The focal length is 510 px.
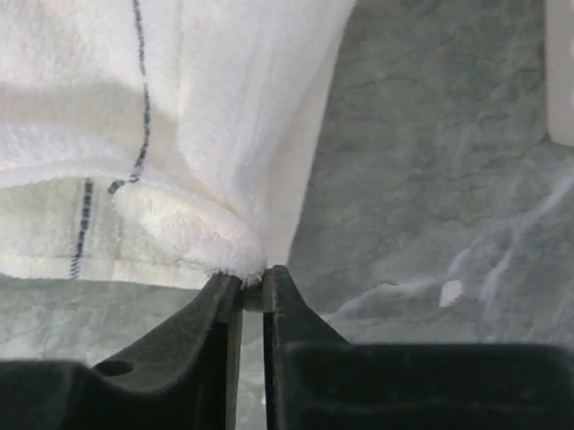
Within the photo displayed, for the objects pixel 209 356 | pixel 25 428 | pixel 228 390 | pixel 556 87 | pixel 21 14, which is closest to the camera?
pixel 25 428

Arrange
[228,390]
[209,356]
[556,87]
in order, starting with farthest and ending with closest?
1. [556,87]
2. [228,390]
3. [209,356]

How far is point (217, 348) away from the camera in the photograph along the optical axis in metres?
0.090

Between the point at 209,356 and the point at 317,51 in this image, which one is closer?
the point at 209,356

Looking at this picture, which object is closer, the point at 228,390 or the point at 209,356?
the point at 209,356

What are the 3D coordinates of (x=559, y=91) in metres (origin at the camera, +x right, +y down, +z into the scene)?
(0.089, -0.041, 0.169)

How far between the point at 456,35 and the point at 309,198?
2.93 inches

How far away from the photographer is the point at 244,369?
0.181 metres

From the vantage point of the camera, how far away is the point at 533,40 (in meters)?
0.177

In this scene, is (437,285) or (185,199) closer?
(185,199)

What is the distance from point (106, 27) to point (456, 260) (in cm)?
14.0

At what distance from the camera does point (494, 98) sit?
0.178 m

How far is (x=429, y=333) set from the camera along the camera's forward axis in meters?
0.188

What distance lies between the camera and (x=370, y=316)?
0.184m

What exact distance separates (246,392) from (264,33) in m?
0.122

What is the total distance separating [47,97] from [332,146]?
9.1 centimetres

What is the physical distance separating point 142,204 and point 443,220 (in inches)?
4.08

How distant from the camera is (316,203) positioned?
17.6 cm

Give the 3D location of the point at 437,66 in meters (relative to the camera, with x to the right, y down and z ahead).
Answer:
(0.051, -0.050, 0.174)

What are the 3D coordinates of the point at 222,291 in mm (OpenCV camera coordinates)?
(-14, 17, 114)

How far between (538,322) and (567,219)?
4.0 cm

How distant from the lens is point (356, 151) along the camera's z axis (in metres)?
0.175

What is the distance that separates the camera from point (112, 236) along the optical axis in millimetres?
157
